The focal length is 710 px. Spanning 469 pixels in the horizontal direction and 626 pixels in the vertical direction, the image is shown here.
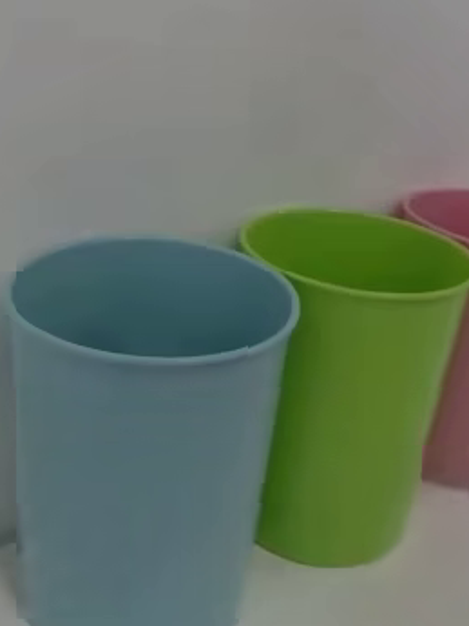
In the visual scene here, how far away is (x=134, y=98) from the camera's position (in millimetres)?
444

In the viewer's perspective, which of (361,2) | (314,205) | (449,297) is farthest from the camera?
(314,205)

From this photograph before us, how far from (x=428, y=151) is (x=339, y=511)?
32.2 centimetres

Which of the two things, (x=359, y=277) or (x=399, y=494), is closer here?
(x=399, y=494)

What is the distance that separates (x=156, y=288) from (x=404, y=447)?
205 millimetres

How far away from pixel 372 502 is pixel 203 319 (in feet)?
0.58

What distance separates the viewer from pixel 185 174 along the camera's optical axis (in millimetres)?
489

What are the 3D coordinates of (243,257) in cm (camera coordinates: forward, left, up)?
(45.9, -0.6, 3.6)

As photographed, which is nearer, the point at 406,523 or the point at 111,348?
the point at 111,348

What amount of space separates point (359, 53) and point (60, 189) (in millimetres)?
258

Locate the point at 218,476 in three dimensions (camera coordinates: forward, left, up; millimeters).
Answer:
(388, 9, -88)

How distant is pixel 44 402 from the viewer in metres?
0.36

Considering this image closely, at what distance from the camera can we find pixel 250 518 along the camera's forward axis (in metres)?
0.44

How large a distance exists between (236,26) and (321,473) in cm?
30.8

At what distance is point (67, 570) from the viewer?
0.41 m

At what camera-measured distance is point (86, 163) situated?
17.37 inches

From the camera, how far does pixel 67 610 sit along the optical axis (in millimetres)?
422

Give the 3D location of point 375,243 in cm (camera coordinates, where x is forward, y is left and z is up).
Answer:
(56.9, -11.3, 5.6)

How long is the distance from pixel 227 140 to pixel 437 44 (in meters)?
0.22

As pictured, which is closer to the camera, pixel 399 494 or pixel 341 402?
pixel 341 402

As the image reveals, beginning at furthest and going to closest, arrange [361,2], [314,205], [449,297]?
1. [314,205]
2. [361,2]
3. [449,297]

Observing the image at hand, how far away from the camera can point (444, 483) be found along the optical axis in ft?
2.07

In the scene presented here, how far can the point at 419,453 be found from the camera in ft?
1.73
